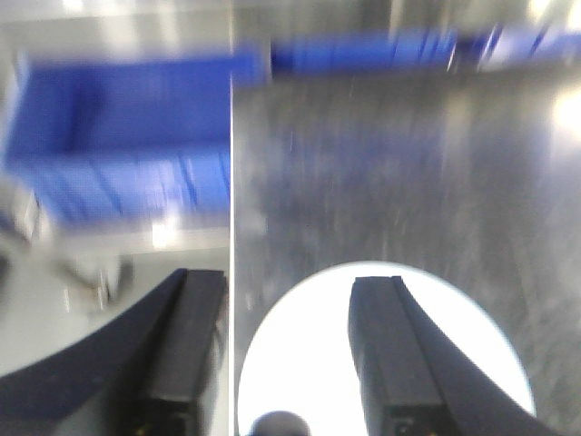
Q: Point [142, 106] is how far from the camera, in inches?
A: Around 38.1 inches.
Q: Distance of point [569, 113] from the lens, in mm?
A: Around 410 millimetres.
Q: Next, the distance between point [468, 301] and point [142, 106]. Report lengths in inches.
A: Around 32.2 inches.
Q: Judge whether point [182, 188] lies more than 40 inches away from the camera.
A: No.
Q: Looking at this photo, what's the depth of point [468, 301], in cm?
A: Around 32.7 centimetres.
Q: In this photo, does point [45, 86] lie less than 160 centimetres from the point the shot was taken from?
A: Yes.
